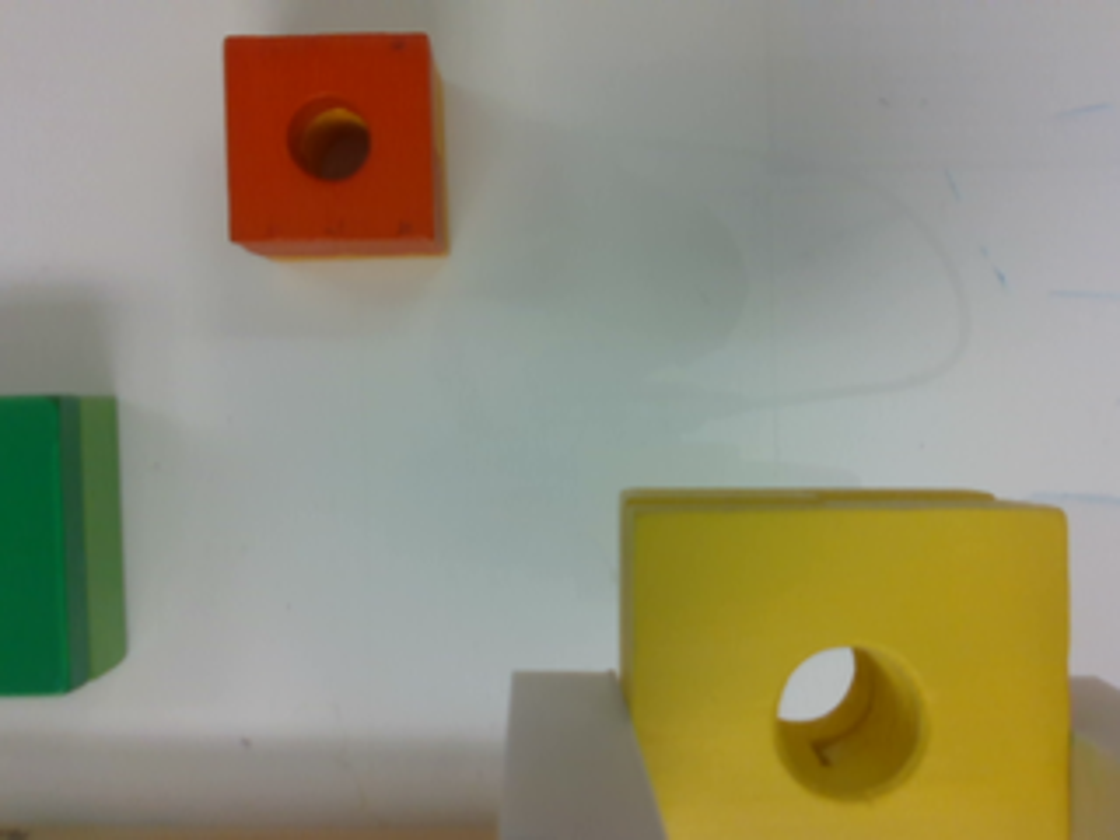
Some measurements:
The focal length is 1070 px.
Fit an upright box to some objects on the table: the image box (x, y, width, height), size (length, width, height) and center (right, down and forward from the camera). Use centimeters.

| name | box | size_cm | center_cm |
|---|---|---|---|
| orange cube | [224, 35, 224, 224] | [4.1, 4.1, 3.1] | [-4.4, -5.5, 22.6] |

